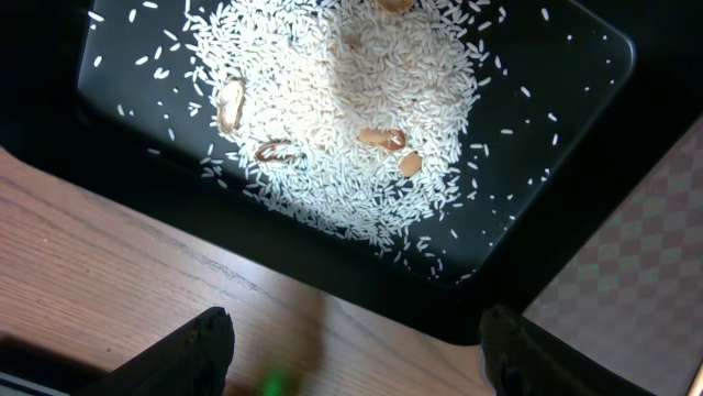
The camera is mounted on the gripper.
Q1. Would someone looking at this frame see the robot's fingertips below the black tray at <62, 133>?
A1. yes

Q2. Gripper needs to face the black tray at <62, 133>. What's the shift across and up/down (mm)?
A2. left: 146 mm, up: 24 mm

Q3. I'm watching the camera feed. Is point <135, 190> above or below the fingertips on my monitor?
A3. above

